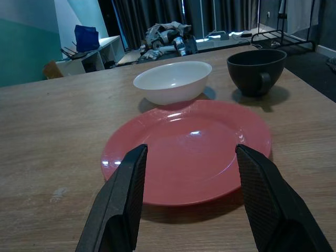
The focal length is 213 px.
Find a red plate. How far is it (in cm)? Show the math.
Pixel: (189, 149)
Edge pixels: (102, 170), (270, 137)
Size in the image = √((270 − 102)² + (170 − 137)²) = 171 px
True size ≈ 20.3 cm
Depth = focal length × true size / size in the image = 213 × 20.3 / 171 = 25.3 cm
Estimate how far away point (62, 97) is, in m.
0.600
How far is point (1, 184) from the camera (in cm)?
30.1
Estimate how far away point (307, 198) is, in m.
0.190
